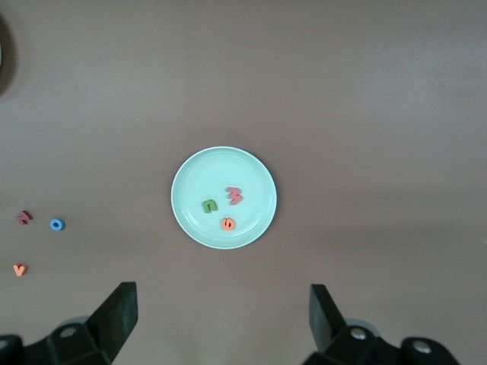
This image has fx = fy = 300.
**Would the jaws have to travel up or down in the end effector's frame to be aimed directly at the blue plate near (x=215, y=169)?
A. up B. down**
A

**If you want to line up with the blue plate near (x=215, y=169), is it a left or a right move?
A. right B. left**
B

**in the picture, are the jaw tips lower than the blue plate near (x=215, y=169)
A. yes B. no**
A

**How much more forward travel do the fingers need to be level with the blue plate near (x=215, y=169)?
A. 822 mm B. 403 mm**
B

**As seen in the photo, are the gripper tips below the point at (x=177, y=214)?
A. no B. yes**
B

